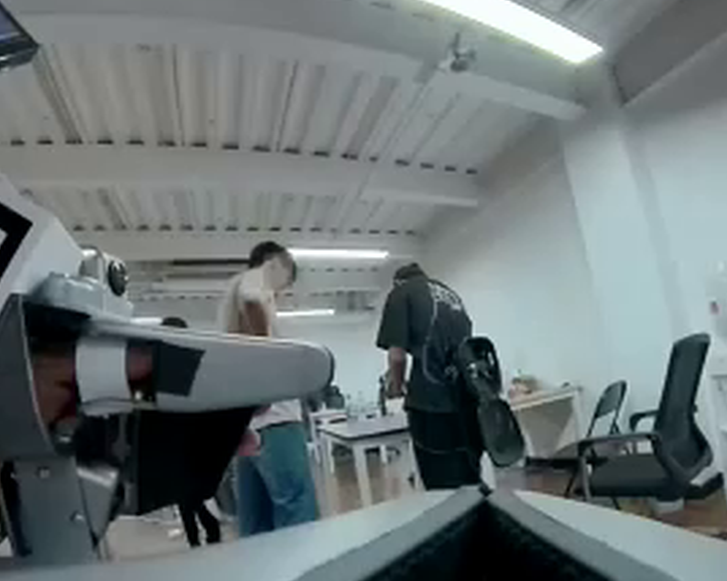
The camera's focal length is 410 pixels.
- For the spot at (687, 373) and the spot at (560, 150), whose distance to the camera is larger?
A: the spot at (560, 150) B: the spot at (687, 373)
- A: the spot at (560, 150)
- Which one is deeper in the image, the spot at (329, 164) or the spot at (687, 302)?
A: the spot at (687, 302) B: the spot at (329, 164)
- B: the spot at (329, 164)
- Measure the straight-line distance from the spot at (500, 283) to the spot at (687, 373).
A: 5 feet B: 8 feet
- B: 8 feet
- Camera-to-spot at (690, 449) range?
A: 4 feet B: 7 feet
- A: 4 feet
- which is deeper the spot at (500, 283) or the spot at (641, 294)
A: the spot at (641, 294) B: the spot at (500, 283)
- B: the spot at (500, 283)
